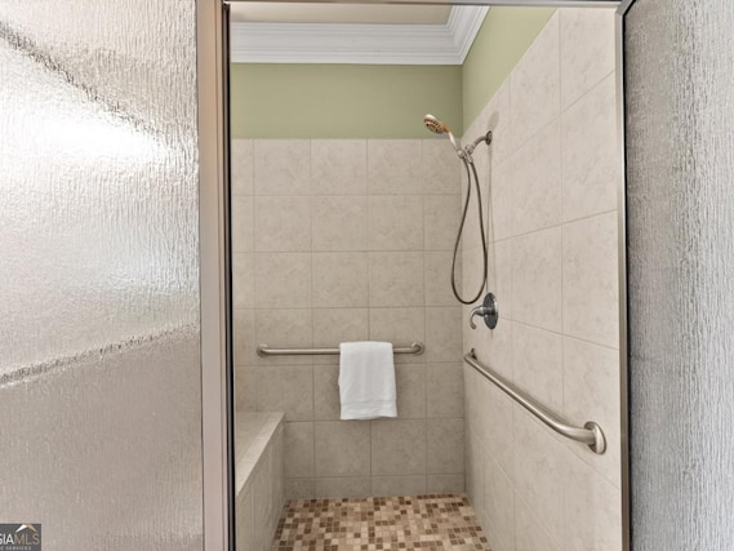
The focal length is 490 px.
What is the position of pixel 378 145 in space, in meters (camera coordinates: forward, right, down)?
(2.28, 0.05, -0.60)

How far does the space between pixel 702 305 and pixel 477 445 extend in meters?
1.59

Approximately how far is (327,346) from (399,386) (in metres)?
0.38

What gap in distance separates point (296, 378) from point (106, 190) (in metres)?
1.76

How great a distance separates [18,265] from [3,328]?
0.07 metres

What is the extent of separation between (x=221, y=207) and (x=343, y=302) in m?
1.57

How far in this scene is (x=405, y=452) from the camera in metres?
2.28

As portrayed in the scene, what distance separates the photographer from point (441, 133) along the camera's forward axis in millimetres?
2060

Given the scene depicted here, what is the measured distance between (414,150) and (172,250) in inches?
69.3

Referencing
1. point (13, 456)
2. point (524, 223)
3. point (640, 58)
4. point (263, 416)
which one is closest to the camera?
point (13, 456)

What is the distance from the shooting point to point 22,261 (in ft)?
1.93

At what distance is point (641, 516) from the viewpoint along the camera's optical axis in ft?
2.43

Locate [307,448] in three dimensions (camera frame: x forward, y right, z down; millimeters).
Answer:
(2270, -273, 795)

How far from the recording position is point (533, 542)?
4.64ft

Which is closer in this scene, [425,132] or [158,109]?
[158,109]

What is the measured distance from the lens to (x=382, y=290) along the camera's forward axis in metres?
2.28

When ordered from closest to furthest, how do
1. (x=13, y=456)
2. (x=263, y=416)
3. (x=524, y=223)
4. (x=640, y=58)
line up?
(x=13, y=456), (x=640, y=58), (x=524, y=223), (x=263, y=416)

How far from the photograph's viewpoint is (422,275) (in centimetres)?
228

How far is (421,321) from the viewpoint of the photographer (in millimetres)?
2289

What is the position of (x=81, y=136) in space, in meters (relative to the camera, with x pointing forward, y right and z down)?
(0.61, -0.35, -0.17)

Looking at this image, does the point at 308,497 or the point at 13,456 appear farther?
the point at 308,497

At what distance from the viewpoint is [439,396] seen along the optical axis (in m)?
2.28

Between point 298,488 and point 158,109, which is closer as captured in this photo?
point 158,109
